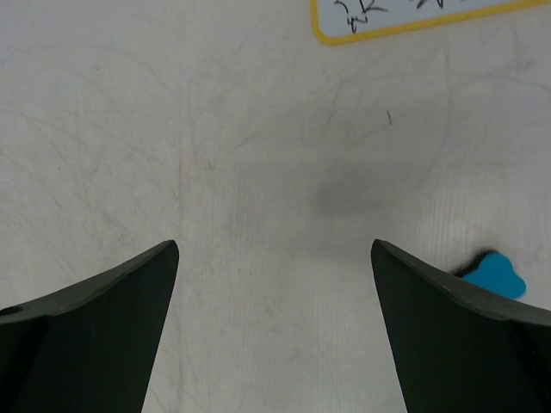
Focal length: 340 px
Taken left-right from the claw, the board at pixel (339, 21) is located 58 mm to the right.
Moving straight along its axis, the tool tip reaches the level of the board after 244 mm.
